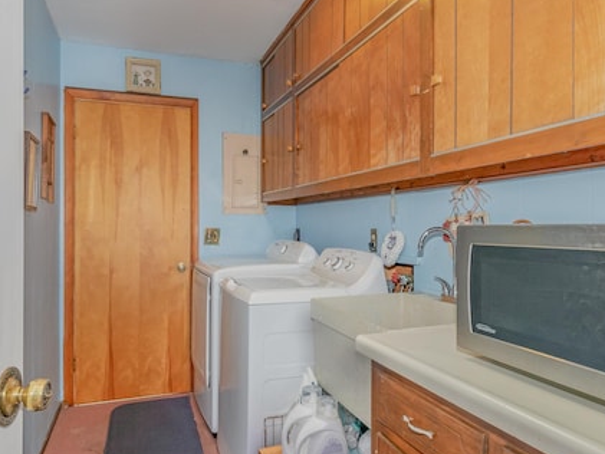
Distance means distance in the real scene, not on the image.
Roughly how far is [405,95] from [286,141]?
4.01 feet

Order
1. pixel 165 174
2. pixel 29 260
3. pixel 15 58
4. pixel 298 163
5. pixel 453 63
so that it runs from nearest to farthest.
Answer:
pixel 15 58 < pixel 453 63 < pixel 29 260 < pixel 298 163 < pixel 165 174

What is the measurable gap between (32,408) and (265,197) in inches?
99.4

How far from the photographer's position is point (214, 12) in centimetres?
245

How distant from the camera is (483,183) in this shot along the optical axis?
62.3 inches

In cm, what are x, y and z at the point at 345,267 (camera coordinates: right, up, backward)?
(20, -20, -200)

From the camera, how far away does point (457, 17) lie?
4.20 ft

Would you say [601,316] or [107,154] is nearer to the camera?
[601,316]

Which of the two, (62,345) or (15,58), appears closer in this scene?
(15,58)

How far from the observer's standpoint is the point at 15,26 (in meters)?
0.68

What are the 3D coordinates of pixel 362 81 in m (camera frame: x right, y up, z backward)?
(0.24, 0.60, -1.77)

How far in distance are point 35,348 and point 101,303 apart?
0.77 metres

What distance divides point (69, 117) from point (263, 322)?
2.10 meters

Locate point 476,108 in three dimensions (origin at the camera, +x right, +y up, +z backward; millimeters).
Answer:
(477, 325, -1212)

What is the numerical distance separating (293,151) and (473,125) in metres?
1.40

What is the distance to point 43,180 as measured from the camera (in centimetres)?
229

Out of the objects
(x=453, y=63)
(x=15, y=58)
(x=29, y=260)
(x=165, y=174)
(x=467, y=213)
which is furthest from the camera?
(x=165, y=174)

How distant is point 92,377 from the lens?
276cm

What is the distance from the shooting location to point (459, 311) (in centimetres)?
99

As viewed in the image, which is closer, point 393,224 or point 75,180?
point 393,224

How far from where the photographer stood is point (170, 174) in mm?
3018

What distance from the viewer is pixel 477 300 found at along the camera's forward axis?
3.18 ft

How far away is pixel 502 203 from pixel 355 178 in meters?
0.58
